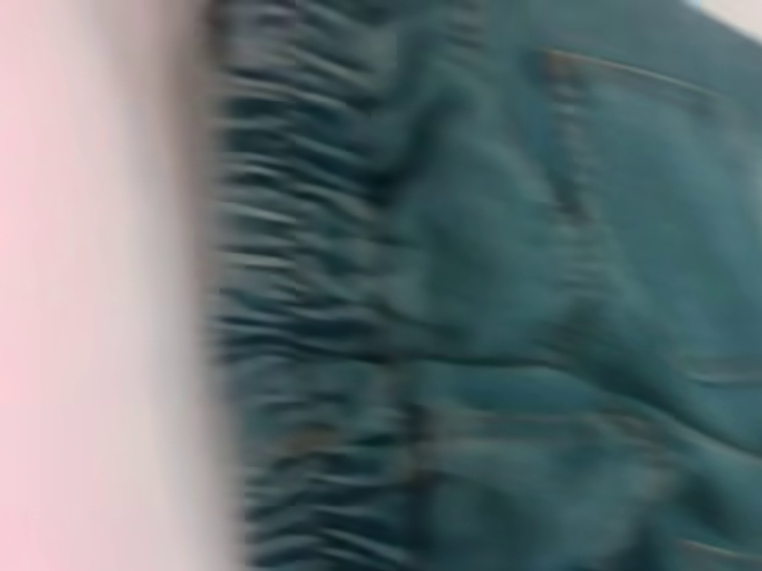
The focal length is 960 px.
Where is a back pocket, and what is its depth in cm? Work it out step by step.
Pixel: (661, 151)
Edge pixels: (642, 70), (719, 380)
Span in pixels = sqrt((719 - 642)**2 + (380 - 70)**2) = 319 px
Actual span ~ 11.5 cm
Depth = focal length * actual span / span in pixels = 960 * 11.5 / 319 = 34.6 cm
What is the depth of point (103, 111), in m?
0.221
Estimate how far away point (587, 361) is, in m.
0.285
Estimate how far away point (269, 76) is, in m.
0.233
